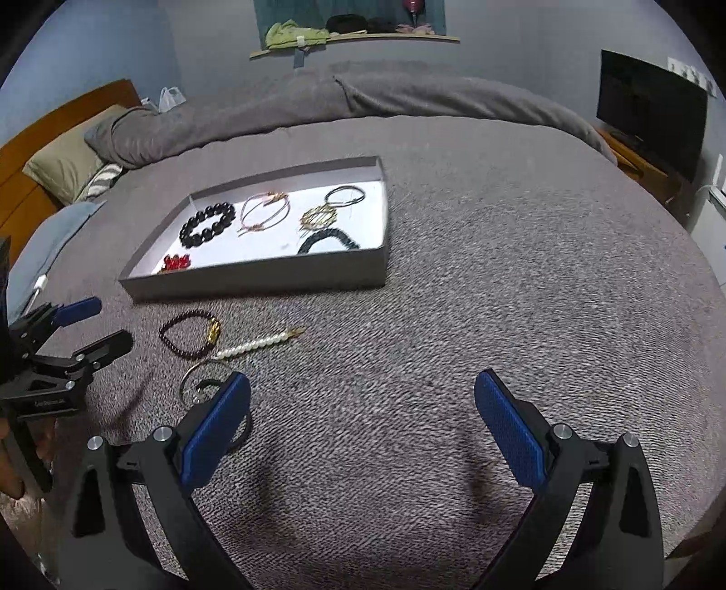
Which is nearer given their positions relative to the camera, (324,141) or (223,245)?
(223,245)

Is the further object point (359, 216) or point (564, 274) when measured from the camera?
point (359, 216)

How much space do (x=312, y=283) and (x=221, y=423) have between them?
0.476 feet

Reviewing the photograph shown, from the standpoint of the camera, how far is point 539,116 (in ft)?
1.711

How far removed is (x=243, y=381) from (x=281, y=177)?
31.0cm

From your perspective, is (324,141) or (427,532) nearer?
(427,532)

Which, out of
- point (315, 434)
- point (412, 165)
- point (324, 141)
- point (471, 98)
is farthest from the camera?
point (471, 98)

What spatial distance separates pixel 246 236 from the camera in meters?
0.295

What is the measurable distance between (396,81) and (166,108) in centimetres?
186.6

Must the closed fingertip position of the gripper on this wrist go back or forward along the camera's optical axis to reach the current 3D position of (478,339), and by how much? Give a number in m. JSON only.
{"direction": "forward", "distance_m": 0.039}

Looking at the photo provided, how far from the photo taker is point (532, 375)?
0.476 ft

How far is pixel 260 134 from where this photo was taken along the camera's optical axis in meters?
0.635

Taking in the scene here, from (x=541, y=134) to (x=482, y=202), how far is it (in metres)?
0.466

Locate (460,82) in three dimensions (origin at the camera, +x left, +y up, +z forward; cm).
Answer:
(-27.3, 58.1, 54.8)

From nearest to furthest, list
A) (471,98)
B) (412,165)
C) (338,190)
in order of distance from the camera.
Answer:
1. (338,190)
2. (412,165)
3. (471,98)

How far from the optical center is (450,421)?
0.446ft

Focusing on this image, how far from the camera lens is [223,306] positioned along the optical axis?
0.729 feet

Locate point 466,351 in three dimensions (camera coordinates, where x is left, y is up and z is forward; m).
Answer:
(-0.067, -0.033, 0.164)

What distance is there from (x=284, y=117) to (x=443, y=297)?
2.305 ft

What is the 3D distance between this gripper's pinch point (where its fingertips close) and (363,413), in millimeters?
32

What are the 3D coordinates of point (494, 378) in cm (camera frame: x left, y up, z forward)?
(-5.5, -3.2, 10.0)

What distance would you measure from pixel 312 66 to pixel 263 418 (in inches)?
54.76

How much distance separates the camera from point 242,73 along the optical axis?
60.87 inches

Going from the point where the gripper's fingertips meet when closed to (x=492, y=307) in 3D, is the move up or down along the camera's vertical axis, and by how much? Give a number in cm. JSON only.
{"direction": "up", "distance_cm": 3.0}

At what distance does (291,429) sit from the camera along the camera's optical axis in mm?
143

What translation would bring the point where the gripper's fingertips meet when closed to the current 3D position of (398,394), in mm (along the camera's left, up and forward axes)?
(-21, -18, 22)

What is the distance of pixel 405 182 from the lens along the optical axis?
0.331m
